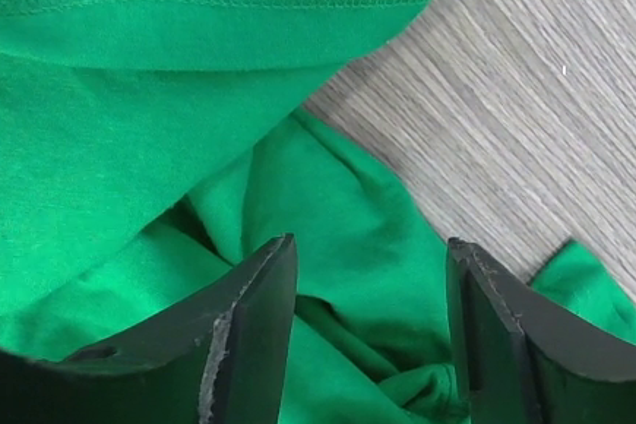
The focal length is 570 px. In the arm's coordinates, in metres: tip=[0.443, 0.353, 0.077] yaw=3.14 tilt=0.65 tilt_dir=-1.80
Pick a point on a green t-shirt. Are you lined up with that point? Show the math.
Green t-shirt: pixel (136, 2)
Going straight down, the gripper lands at: (353, 207)
Gap right in the image ~ -0.052 m
Gap up in the image ~ 0.062 m
Image right, in the arm's axes = (cos(yaw), sin(yaw)) = (cos(3.14), sin(3.14)) = (-1.000, 0.002)
Image up, in the arm's axes = (-sin(yaw), cos(yaw)) = (-0.002, -1.000)
Move = gap right * image right + gap up * image up = -0.052 * (-1.000, 0.002) + 0.062 * (-0.002, -1.000) = (0.052, -0.062) m
Goal = tip + move = (0.443, 0.353) + (0.052, -0.062) = (0.495, 0.291) m
Length of the move = sqrt(0.052**2 + (-0.062)**2) = 0.081 m
Lined up (within 0.02 m)? 0.081 >= 0.02, so no
